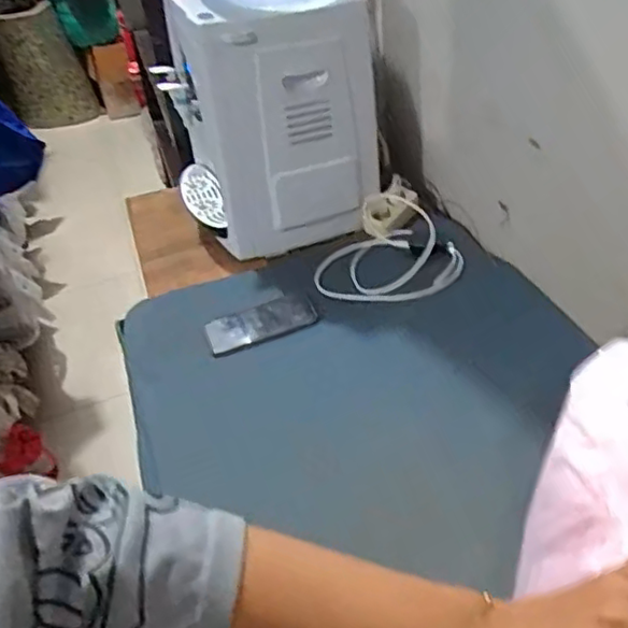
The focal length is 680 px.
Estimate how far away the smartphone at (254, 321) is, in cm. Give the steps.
Edges: (208, 343), (312, 304)
Actual span parallel to the image plane ≈ 17.4 cm
Apparent span = √((312 - 208)² + (343 - 304)²) = 111 px
Depth = focal length · actual span / apparent span = 680 · 17.4 / 111 = 106.6 cm
